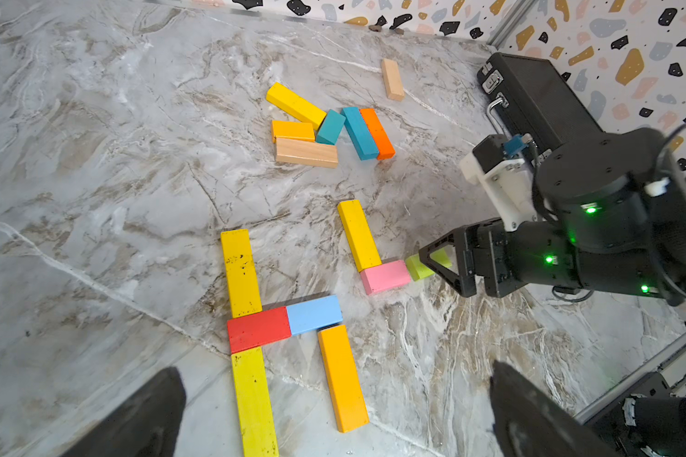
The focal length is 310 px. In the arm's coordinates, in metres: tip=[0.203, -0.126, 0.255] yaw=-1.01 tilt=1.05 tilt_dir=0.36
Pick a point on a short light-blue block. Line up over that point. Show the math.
Short light-blue block: pixel (314, 314)
Where the gripper would land: (249, 397)
Error right in the picture ≈ 0.058 m
Error up in the picture ≈ 0.074 m
Picture right, in the arm's axes = (cos(yaw), sin(yaw)) = (cos(-1.01), sin(-1.01)) = (0.532, -0.847)
Picture up, in the arm's axes = (-sin(yaw), cos(yaw)) = (0.847, 0.532)
Move = error right × picture right + error up × picture up = 0.058 × (0.532, -0.847) + 0.074 × (0.847, 0.532) = (0.094, -0.010) m
Target = tip + move = (0.203, -0.126) + (0.094, -0.010) = (0.297, -0.136) m
Distance to move = √(0.094² + (-0.010)²) = 0.095 m
Lined up before the move (within 0.02 m)? 0.095 ≥ 0.02, so no
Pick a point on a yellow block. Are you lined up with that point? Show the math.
Yellow block: pixel (351, 415)
Where the gripper would land: (249, 397)
Error right in the picture ≈ 0.100 m
Error up in the picture ≈ -0.013 m
Picture right, in the arm's axes = (cos(yaw), sin(yaw)) = (cos(-1.01), sin(-1.01)) = (0.532, -0.847)
Picture up, in the arm's axes = (-sin(yaw), cos(yaw)) = (0.847, 0.532)
Move = error right × picture right + error up × picture up = 0.100 × (0.532, -0.847) + (-0.013) × (0.847, 0.532) = (0.042, -0.092) m
Target = tip + move = (0.203, -0.126) + (0.042, -0.092) = (0.245, -0.218) m
Distance to move = √(0.042² + (-0.092)²) = 0.101 m
Lined up (within 0.02 m)? 0.101 ≥ 0.02, so no
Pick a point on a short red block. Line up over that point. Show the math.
Short red block: pixel (256, 329)
Where the gripper would land: (249, 397)
Error right in the picture ≈ -0.001 m
Error up in the picture ≈ 0.056 m
Picture right, in the arm's axes = (cos(yaw), sin(yaw)) = (cos(-1.01), sin(-1.01)) = (0.532, -0.847)
Picture up, in the arm's axes = (-sin(yaw), cos(yaw)) = (0.847, 0.532)
Move = error right × picture right + error up × picture up = -0.001 × (0.532, -0.847) + 0.056 × (0.847, 0.532) = (0.047, 0.031) m
Target = tip + move = (0.203, -0.126) + (0.047, 0.031) = (0.250, -0.095) m
Distance to move = √(0.047² + 0.031²) = 0.056 m
Lined up before the move (within 0.02 m)? 0.056 ≥ 0.02, so no
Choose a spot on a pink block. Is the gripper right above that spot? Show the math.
Pink block: pixel (382, 277)
Where the gripper would land: (249, 397)
Error right in the picture ≈ 0.143 m
Error up in the picture ≈ 0.121 m
Picture right, in the arm's axes = (cos(yaw), sin(yaw)) = (cos(-1.01), sin(-1.01)) = (0.532, -0.847)
Picture up, in the arm's axes = (-sin(yaw), cos(yaw)) = (0.847, 0.532)
Move = error right × picture right + error up × picture up = 0.143 × (0.532, -0.847) + 0.121 × (0.847, 0.532) = (0.179, -0.057) m
Target = tip + move = (0.203, -0.126) + (0.179, -0.057) = (0.382, -0.183) m
Distance to move = √(0.179² + (-0.057)²) = 0.188 m
Lined up (within 0.02 m)? 0.188 ≥ 0.02, so no
